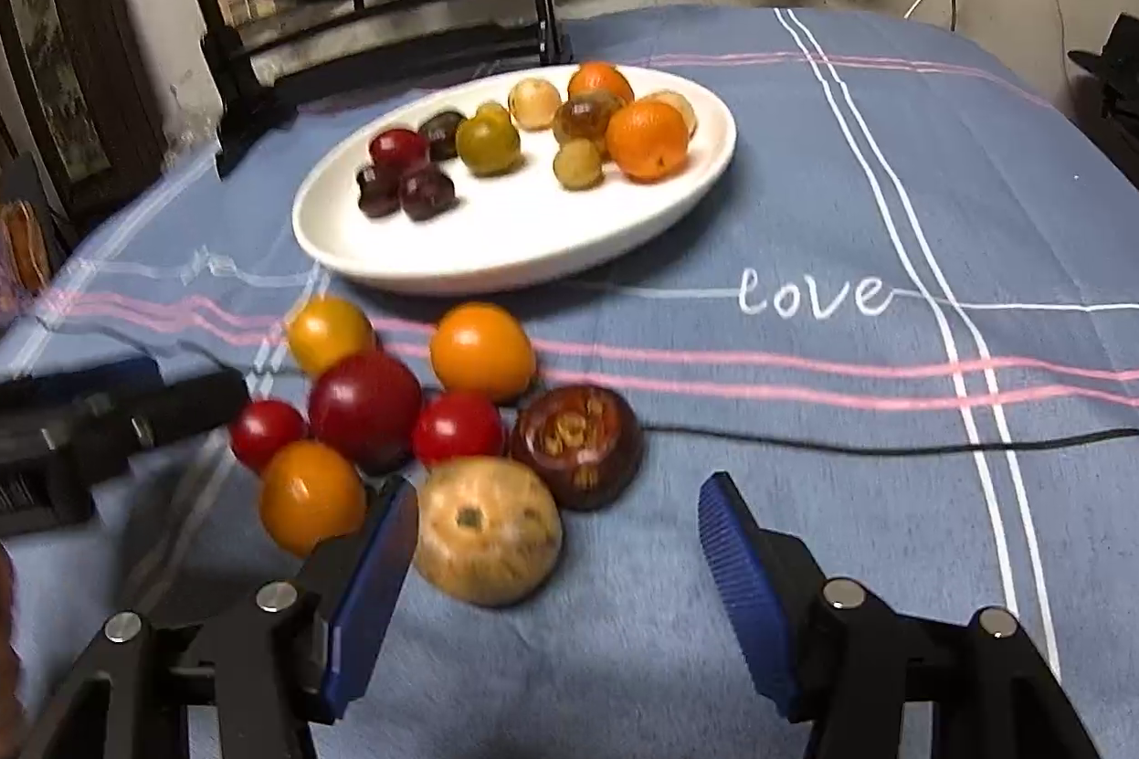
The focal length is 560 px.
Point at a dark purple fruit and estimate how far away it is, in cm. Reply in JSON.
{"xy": [429, 193], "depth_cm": 29.2}
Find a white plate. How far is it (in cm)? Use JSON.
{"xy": [515, 230], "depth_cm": 28.5}
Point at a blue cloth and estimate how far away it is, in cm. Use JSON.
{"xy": [912, 242], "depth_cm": 22.4}
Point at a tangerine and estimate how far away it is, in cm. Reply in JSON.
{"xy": [648, 140], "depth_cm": 27.2}
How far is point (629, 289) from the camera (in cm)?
24.3
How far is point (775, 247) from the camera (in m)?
0.24
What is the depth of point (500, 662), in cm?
14.0
